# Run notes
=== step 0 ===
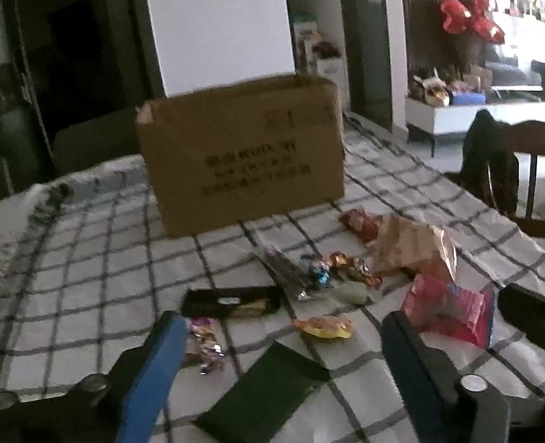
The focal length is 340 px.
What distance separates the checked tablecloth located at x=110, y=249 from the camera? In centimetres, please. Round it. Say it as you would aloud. forty-one centimetres
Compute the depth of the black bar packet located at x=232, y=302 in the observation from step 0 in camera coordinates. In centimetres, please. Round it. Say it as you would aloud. twenty-nine centimetres
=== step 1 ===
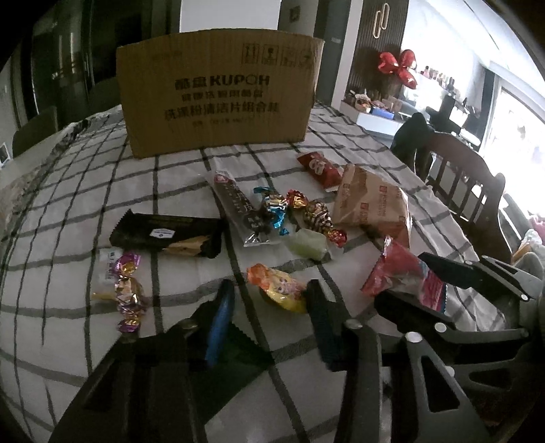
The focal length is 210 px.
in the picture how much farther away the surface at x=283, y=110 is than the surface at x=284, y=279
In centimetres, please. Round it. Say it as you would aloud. eleven centimetres
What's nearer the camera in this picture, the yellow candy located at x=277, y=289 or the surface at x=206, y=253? the yellow candy located at x=277, y=289
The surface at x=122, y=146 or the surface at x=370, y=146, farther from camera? the surface at x=370, y=146
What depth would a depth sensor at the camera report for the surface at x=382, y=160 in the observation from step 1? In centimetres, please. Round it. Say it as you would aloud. twenty-seven centimetres
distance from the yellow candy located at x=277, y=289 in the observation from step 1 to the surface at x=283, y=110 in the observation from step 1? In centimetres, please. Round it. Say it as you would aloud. twenty-one centimetres
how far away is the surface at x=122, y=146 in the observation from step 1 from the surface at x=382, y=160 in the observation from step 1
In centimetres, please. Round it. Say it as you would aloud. forty centimetres
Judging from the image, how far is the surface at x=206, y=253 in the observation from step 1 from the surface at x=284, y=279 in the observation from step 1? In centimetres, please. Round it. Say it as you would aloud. five centimetres
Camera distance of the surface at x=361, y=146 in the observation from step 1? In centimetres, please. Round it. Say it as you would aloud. twenty-nine centimetres
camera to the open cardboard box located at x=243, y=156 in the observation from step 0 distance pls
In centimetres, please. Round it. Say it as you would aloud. thirty-seven centimetres
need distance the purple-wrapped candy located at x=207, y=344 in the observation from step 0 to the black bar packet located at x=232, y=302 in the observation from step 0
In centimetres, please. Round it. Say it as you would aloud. five centimetres
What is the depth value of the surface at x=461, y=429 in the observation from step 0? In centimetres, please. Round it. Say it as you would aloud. six centimetres
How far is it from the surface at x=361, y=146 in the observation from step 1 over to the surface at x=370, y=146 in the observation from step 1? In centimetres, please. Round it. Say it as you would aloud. two centimetres
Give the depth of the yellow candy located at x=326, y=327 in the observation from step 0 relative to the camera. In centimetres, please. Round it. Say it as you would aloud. twenty-four centimetres
